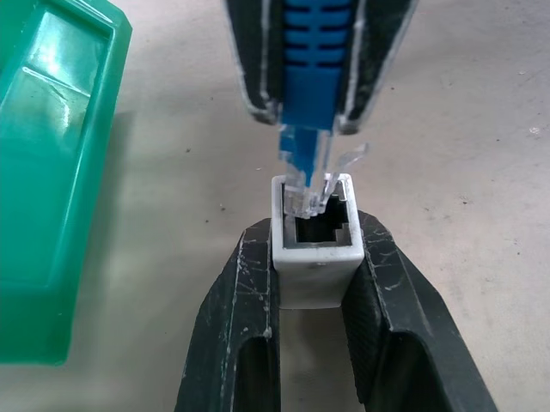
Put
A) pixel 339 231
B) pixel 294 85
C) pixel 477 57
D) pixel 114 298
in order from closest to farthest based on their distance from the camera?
pixel 294 85
pixel 339 231
pixel 114 298
pixel 477 57

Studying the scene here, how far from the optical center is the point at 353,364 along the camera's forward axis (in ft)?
0.24

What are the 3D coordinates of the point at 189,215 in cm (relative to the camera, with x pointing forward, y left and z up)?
(11.5, 2.9, -0.3)

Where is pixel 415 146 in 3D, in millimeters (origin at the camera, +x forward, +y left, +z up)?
(120, -50, 22)

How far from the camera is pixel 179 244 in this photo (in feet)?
0.36

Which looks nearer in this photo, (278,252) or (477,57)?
(278,252)

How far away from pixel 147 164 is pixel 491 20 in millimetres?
161

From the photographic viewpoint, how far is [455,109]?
12.6 cm

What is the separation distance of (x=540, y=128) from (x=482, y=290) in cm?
6.6

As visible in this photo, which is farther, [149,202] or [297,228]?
[149,202]

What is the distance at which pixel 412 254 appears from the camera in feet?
0.33

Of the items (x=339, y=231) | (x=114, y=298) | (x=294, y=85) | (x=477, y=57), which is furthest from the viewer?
(x=477, y=57)

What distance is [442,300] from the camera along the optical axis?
0.06 meters

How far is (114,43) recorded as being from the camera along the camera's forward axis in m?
0.14

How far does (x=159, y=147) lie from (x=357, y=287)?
10.0cm

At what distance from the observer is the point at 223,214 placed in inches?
4.44

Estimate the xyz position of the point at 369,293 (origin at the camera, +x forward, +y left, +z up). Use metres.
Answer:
(0.065, -0.018, -0.017)

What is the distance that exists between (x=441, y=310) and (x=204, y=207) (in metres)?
0.08

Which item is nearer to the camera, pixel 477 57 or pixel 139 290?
pixel 139 290

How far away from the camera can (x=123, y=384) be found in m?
0.09

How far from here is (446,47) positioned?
143 mm

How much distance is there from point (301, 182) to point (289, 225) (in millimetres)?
15

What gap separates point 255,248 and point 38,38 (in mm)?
109
